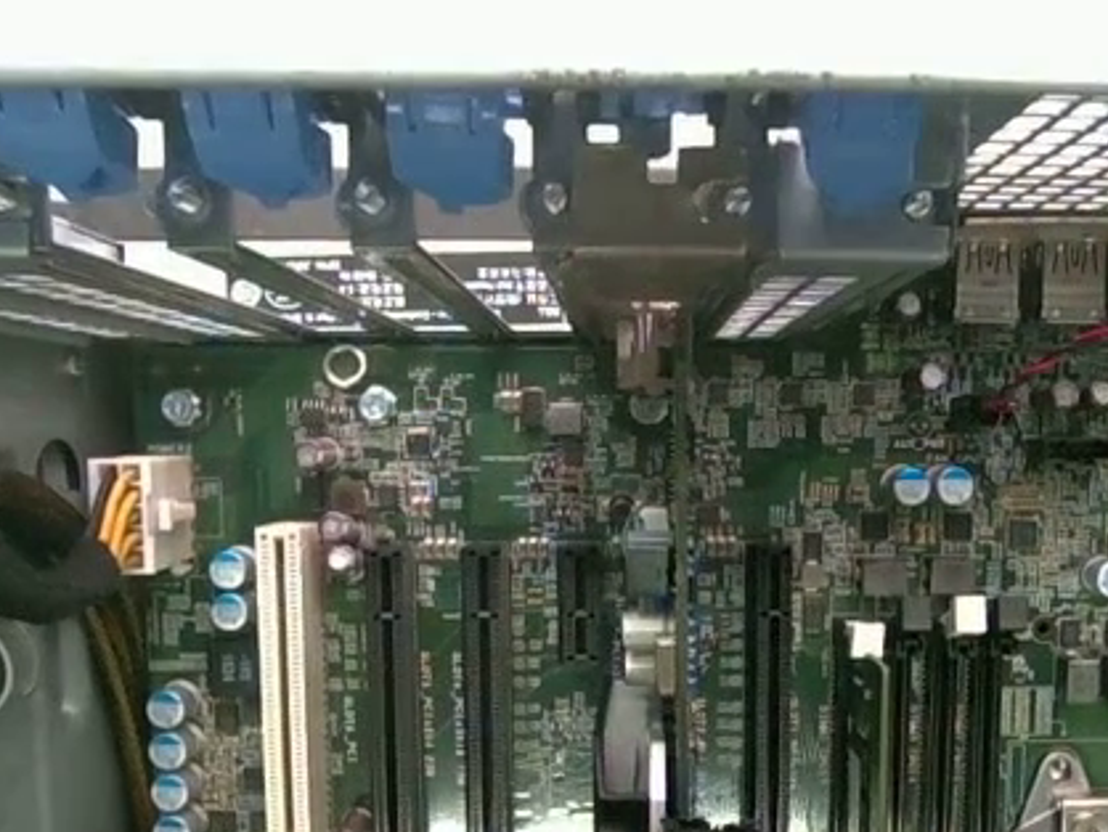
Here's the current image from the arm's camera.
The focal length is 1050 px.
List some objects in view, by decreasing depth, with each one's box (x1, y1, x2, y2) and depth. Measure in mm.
- black memory slot: [557, 543, 604, 662], 227 mm
- blue capacitor: [151, 766, 201, 813], 222 mm
- blue capacitor: [146, 723, 204, 771], 222 mm
- blue capacitor: [146, 678, 207, 729], 222 mm
- blue capacitor: [933, 464, 975, 509], 221 mm
- white power connector: [87, 456, 196, 575], 206 mm
- blue plastic clip: [798, 93, 922, 217], 104 mm
- blue plastic clip: [384, 90, 514, 212], 104 mm
- blue plastic clip: [180, 90, 331, 207], 103 mm

